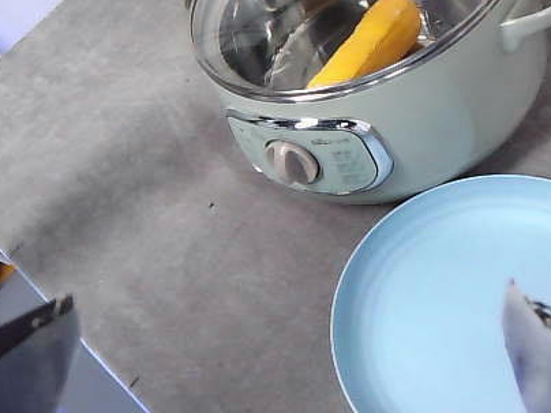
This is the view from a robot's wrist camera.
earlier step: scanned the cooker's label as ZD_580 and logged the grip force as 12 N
(1) The corn at pixel (x=368, y=41): how far in front of the fingers, along the direction the hand points?
Solution: 354 mm
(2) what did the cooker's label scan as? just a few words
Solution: it scanned as ZD_580
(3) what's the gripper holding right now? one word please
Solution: nothing
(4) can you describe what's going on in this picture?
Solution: a pale green pot with a dial on its front sits on a grey surface, with a long yellow item that looks like corn inside it. an empty light blue plate is next to it, and dark gripper tips show at the left and right edges.
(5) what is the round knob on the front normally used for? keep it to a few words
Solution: changing the cooking setting
